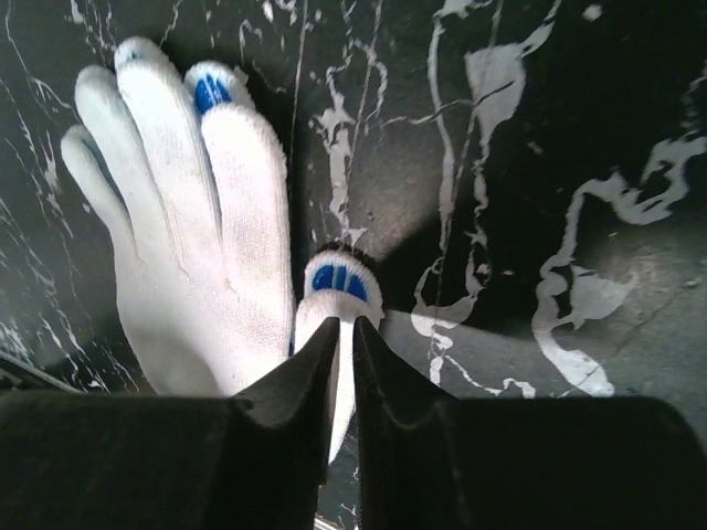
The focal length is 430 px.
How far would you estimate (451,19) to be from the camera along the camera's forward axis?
0.10 m

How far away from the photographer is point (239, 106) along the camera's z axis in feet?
0.42

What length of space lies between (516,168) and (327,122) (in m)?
0.06

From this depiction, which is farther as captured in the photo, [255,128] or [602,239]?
[255,128]

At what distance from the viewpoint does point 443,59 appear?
10.6 cm

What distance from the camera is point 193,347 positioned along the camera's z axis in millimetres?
206

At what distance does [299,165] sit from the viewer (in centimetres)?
14.3

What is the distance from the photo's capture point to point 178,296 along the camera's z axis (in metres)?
0.19

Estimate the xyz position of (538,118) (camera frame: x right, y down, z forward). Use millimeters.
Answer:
(44, -36, 102)

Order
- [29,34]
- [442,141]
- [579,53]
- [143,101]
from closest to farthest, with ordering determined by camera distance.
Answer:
1. [579,53]
2. [442,141]
3. [143,101]
4. [29,34]

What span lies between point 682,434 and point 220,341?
0.18 m

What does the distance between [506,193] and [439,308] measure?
46 millimetres

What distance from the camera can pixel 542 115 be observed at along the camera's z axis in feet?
0.33

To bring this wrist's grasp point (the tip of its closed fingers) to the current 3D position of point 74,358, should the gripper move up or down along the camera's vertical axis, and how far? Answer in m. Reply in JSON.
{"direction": "down", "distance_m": 0.053}

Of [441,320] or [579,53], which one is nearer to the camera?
[579,53]

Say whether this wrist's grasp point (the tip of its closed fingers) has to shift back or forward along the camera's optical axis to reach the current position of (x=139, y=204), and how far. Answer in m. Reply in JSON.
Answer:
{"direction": "forward", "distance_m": 0.027}

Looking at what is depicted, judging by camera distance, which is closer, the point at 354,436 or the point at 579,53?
the point at 579,53

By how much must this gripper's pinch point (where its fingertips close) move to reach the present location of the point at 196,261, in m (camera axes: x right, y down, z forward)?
(-0.062, -0.023, 0.026)

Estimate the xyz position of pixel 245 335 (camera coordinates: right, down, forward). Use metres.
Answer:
(-0.045, 0.027, 0.181)

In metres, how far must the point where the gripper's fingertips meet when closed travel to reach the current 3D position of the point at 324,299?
0.01

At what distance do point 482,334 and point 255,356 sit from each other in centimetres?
9.5

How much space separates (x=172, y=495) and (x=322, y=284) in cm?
12.5

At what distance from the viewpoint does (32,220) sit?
0.26 meters

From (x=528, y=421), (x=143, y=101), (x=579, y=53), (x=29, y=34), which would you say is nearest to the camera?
(x=528, y=421)

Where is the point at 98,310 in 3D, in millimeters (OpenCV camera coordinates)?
(-166, 27, 280)

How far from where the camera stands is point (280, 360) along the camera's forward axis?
0.588 feet

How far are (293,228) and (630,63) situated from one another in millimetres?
109
